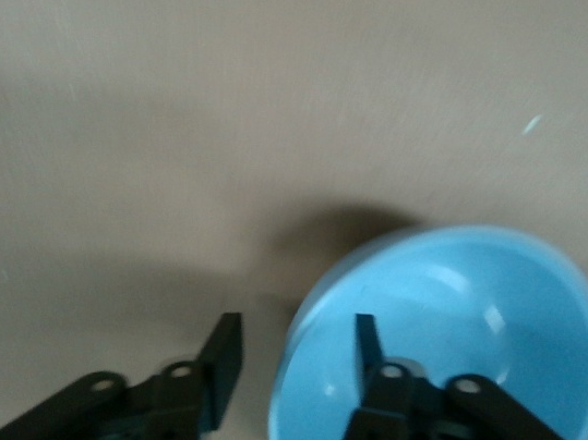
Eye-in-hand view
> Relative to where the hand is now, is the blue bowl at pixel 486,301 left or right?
Right.
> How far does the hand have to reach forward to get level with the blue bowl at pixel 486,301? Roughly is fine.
Roughly 3 cm.
